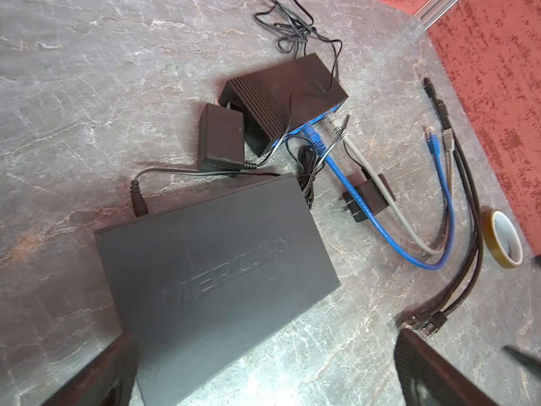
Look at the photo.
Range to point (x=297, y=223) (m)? 0.225
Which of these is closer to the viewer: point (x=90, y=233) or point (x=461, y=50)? point (x=90, y=233)
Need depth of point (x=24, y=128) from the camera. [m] 0.170
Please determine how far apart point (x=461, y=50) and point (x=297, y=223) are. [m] 0.663
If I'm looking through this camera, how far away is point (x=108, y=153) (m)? 0.191
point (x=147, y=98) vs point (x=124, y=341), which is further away point (x=147, y=98)
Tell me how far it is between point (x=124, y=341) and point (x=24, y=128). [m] 0.168
